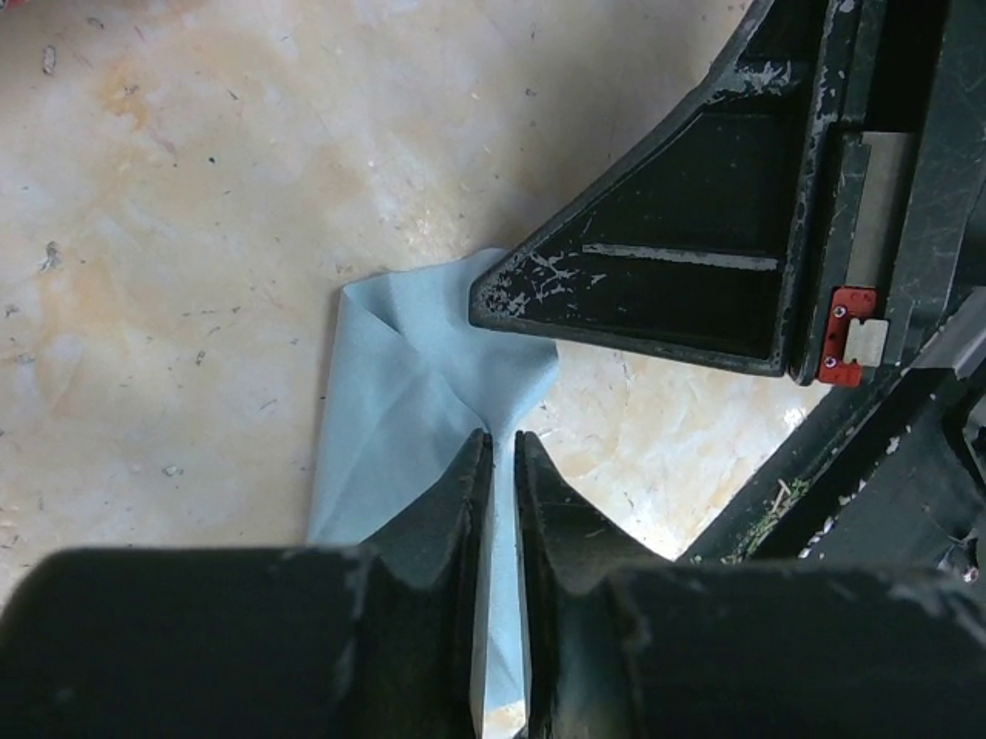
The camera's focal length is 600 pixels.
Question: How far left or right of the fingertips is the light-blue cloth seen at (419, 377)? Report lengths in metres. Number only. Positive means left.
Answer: 0.024

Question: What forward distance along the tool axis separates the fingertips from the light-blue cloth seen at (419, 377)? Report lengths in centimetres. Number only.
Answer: 2.5

